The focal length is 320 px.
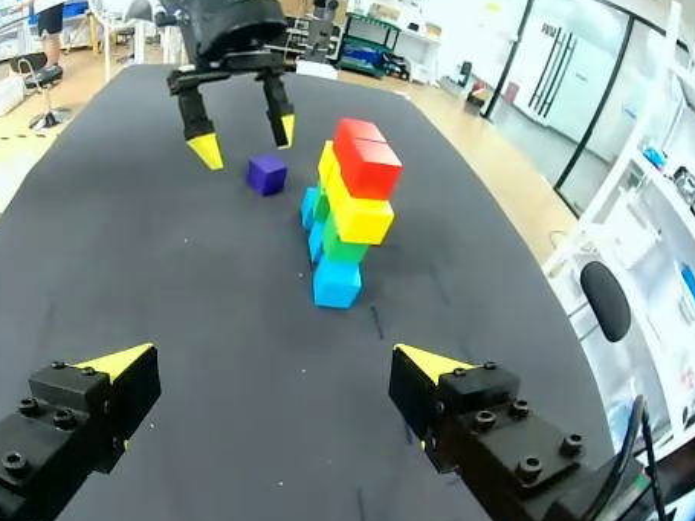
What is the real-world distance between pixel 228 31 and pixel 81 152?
0.255 meters

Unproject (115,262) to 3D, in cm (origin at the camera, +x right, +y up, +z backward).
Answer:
(-18.8, -0.4, -21.5)

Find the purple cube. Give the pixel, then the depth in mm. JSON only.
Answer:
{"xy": [265, 173], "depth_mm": 307}

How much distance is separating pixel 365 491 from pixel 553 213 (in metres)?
3.109

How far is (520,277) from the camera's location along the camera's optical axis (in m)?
0.376

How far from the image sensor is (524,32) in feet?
9.947

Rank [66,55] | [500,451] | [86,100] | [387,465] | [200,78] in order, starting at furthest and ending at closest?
[66,55] → [86,100] → [200,78] → [387,465] → [500,451]

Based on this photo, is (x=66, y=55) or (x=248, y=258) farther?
(x=66, y=55)

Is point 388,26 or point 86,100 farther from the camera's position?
point 388,26

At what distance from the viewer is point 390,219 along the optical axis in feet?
0.721

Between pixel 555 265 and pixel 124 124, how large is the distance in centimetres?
174.0

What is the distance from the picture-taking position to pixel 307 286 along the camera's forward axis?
0.268 m

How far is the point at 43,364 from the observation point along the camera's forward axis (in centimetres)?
14.0

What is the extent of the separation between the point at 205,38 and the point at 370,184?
192mm

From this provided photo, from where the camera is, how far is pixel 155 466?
139 mm

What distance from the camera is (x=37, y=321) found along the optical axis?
155 millimetres

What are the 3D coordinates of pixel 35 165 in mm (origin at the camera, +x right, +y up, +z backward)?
(-371, 111, -241)

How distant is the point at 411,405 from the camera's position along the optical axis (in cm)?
9.3
